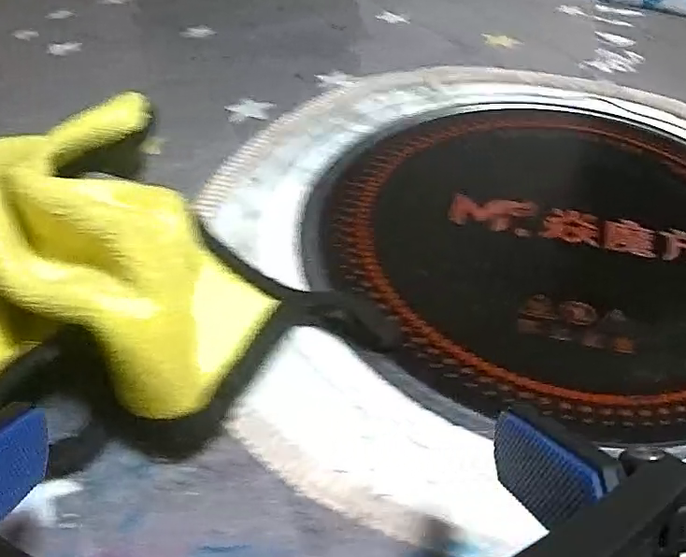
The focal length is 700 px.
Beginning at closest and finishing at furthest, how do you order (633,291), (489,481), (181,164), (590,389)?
(489,481) < (590,389) < (633,291) < (181,164)

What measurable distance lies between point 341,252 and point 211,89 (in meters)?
0.171

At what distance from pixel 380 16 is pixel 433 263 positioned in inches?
11.23

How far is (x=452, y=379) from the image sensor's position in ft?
0.743

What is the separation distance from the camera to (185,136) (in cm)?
34.9

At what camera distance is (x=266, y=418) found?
0.213m

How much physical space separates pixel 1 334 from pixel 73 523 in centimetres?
6.6

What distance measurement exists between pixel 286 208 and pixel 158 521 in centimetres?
16.1

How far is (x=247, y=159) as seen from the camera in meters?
0.330

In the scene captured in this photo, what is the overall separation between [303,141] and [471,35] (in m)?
0.188

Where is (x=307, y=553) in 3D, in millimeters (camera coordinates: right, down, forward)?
(-8, 73, 174)

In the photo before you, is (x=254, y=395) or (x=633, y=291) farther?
(x=633, y=291)

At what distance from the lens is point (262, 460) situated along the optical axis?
0.198 metres

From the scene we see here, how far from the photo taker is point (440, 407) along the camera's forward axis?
0.218m

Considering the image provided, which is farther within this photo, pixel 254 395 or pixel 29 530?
pixel 254 395

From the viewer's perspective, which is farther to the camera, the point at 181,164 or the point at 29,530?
the point at 181,164

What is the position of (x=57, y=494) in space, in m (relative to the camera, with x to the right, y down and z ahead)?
(-0.082, 0.064, 0.184)

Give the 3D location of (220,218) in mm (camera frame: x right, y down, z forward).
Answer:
(-53, -26, 296)

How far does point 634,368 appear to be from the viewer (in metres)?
0.228

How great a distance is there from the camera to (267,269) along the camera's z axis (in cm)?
27.1

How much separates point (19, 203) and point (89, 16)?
36.7 cm

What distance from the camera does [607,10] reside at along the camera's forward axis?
515 mm

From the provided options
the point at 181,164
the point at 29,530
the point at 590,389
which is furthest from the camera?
the point at 181,164
